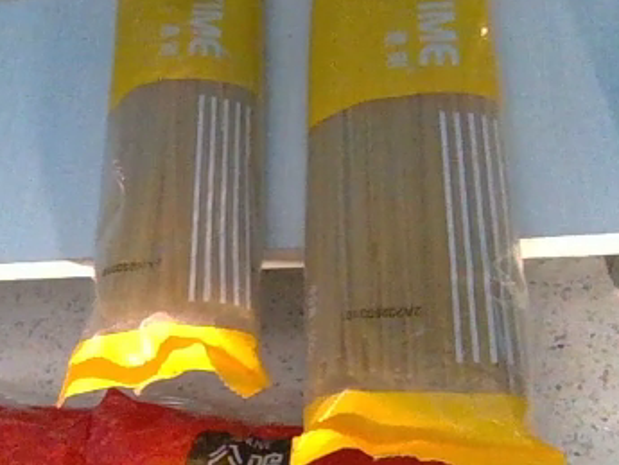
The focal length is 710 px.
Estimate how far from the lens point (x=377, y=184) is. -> 11.2 inches
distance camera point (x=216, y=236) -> 11.2 inches
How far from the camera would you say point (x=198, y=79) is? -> 13.0 inches
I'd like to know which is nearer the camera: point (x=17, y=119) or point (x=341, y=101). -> point (x=341, y=101)
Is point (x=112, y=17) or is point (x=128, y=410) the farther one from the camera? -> point (x=112, y=17)
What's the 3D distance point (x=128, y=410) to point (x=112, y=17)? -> 9.4 inches
